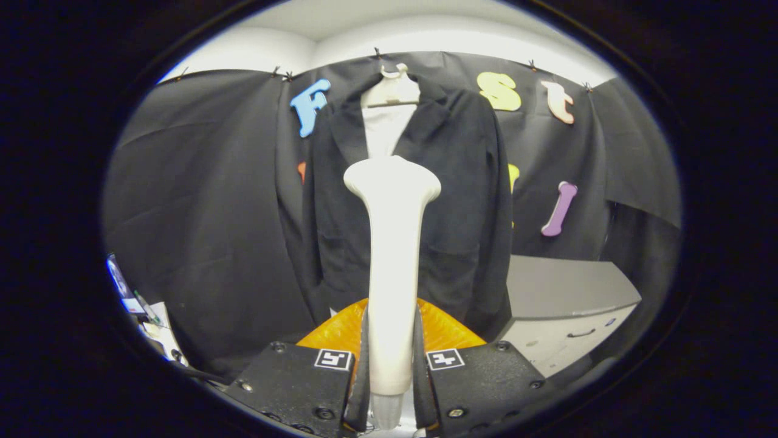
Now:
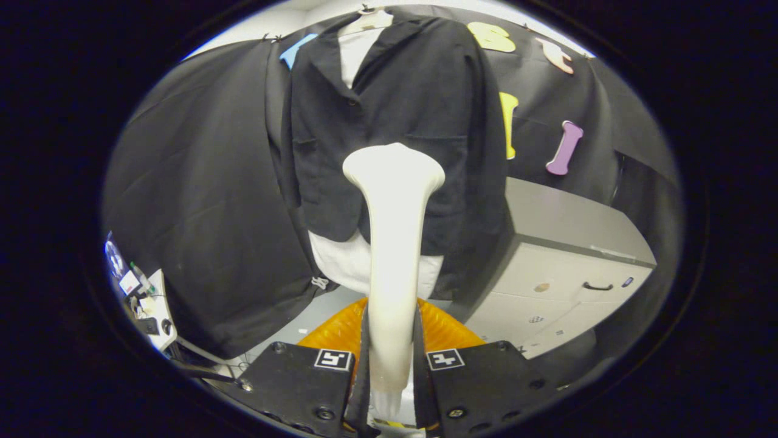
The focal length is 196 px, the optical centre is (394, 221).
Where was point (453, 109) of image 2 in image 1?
[473, 222]
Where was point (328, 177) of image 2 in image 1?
[354, 272]
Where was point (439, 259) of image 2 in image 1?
hidden
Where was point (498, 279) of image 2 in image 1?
hidden
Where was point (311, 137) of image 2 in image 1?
[338, 234]
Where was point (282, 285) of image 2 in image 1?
[284, 337]
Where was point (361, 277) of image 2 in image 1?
hidden
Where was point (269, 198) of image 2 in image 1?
[276, 258]
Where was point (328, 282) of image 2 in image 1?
hidden
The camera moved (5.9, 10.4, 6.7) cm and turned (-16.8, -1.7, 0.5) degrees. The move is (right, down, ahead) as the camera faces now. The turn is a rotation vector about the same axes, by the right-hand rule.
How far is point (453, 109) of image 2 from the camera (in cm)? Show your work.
Same point in image 1: (473, 222)
Lens distortion: too large to triangulate
Depth by eye ≈ 24.4 cm
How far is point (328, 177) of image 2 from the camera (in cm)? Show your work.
Same point in image 1: (354, 272)
Lens distortion: too large to triangulate
Depth by eye ≈ 36.4 cm
